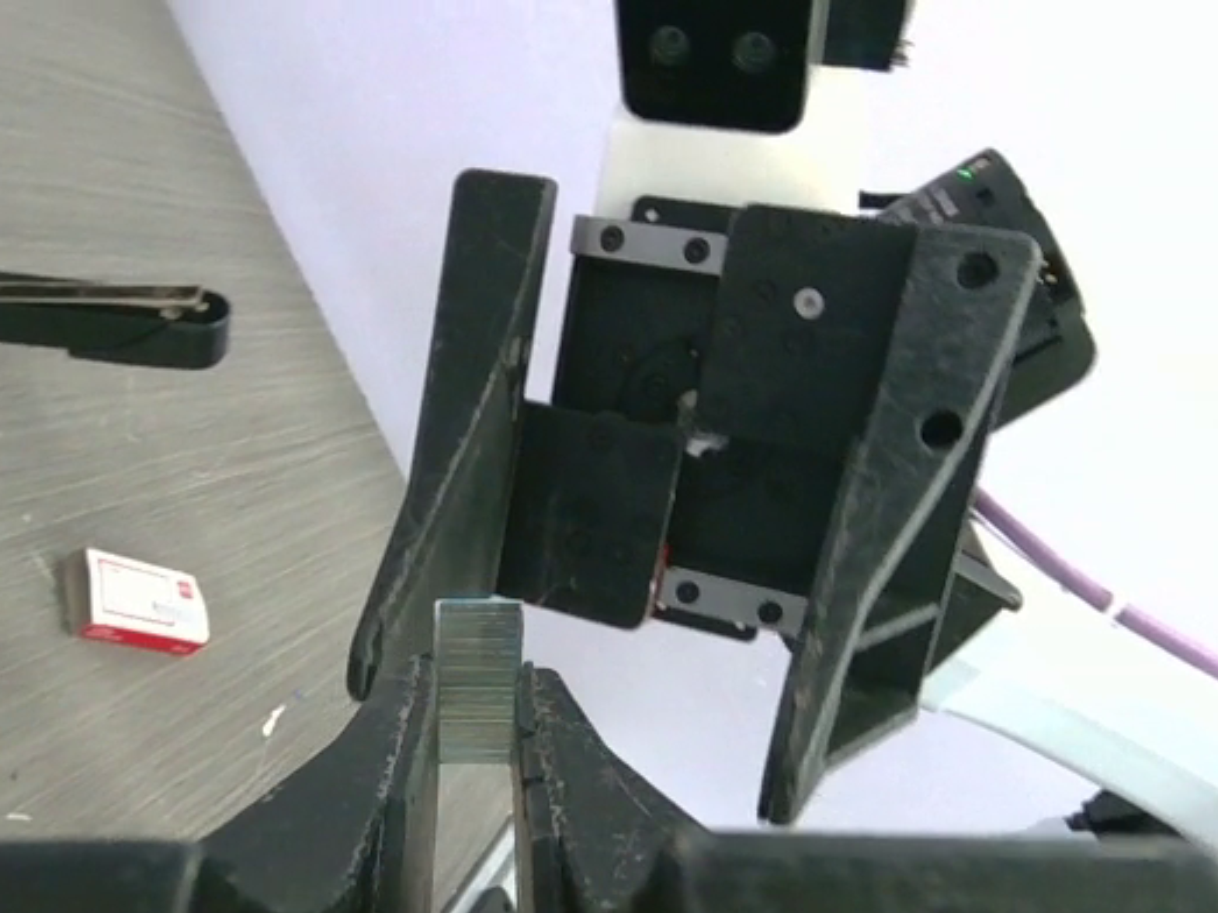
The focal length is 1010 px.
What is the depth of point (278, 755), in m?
0.528
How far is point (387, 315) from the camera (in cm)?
79.7
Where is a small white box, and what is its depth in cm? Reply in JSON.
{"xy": [133, 599], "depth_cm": 46.2}
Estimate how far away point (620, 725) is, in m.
0.823
